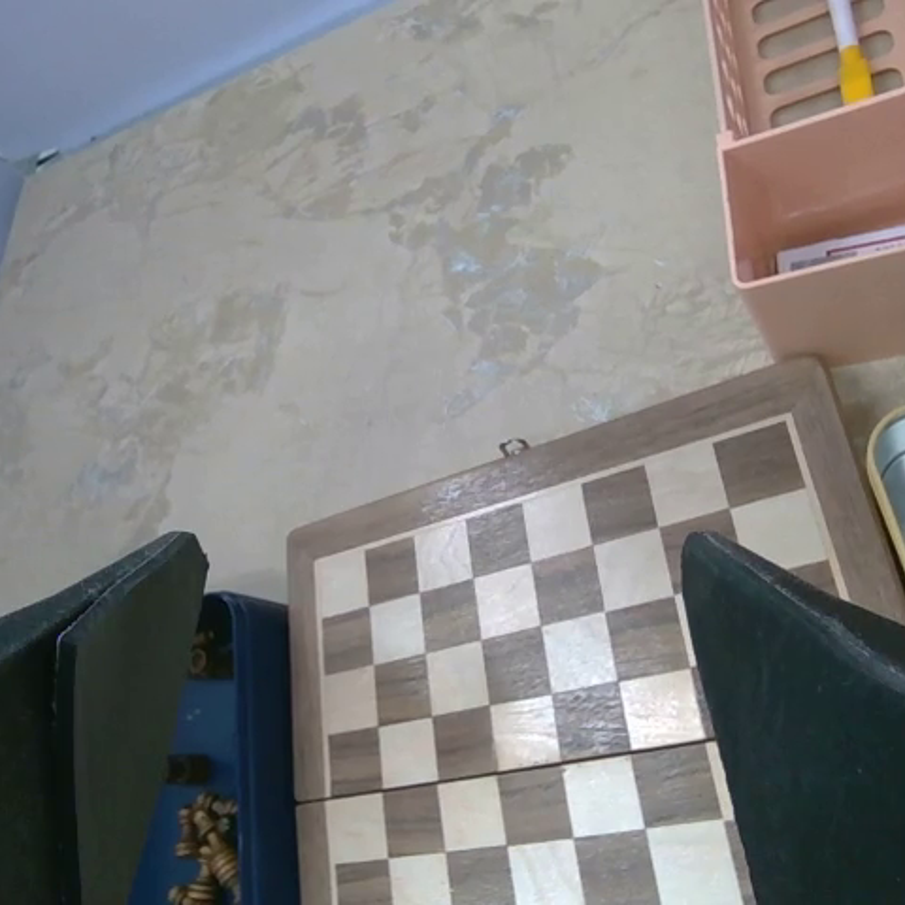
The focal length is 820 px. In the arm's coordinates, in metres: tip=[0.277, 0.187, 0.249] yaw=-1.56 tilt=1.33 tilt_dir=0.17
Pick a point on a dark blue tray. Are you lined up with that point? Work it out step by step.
Dark blue tray: pixel (253, 755)
Where the gripper would land if it went straight down: (755, 687)
Error right in the image ~ -0.225 m
Error up in the image ~ -0.023 m
Image right, in the arm's axes = (cos(yaw), sin(yaw)) = (cos(-1.56), sin(-1.56)) = (0.011, -1.000)
Image up, in the arm's axes = (-sin(yaw), cos(yaw)) = (1.000, 0.011)
Move = error right * image right + error up * image up = -0.225 * (0.011, -1.000) + (-0.023) * (1.000, 0.011) = (-0.025, 0.225) m
Goal = tip + move = (0.277, 0.187) + (-0.025, 0.225) = (0.252, 0.412) m
Length of the move = sqrt((-0.025)**2 + 0.225**2) = 0.226 m
Lined up (within 0.02 m)? 0.226 >= 0.02, so no
